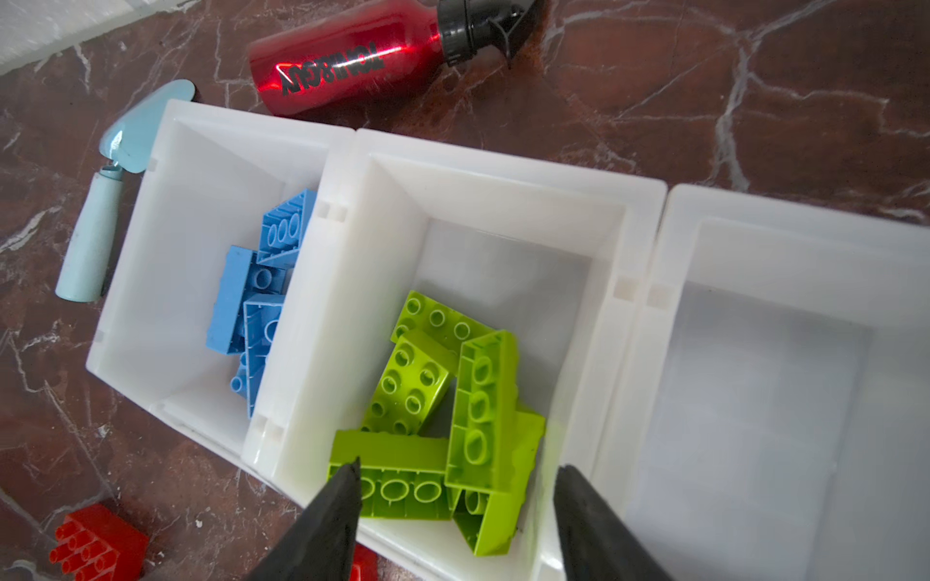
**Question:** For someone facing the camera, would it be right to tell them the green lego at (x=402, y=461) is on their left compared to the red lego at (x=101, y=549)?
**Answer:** Yes.

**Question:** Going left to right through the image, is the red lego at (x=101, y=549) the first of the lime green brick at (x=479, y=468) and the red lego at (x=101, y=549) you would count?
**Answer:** Yes.

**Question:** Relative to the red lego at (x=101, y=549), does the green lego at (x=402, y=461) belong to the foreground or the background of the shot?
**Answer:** The foreground.

